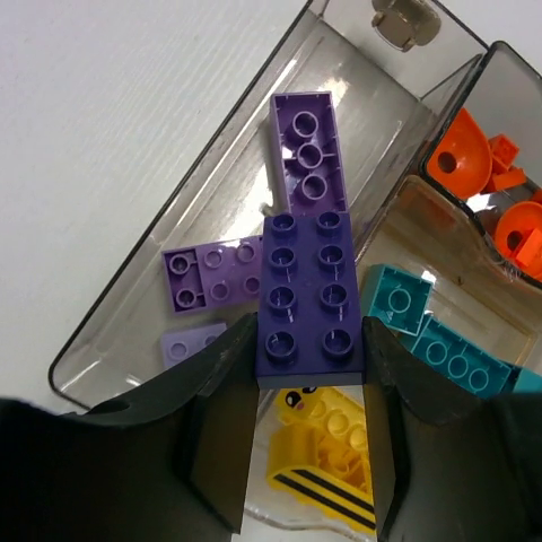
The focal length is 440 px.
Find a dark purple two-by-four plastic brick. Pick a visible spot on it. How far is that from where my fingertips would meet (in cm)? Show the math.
Where the fingertips would meet: pixel (310, 325), depth ≈ 14.9 cm
Dark purple two-by-four plastic brick: pixel (210, 276), depth ≈ 21.3 cm
Forward = object depth − fingertip depth = 21.3 − 14.9 = 6.4 cm
Right of the fingertips ≈ -5.1 cm
Down from the fingertips ≈ -1.7 cm
Distance = √(forward² + right² + down²) = √(6.4² + (-5.1)² + (-1.7)²) = 8.4 cm
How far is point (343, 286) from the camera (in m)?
0.137
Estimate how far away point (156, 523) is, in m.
0.066
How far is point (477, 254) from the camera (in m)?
0.232
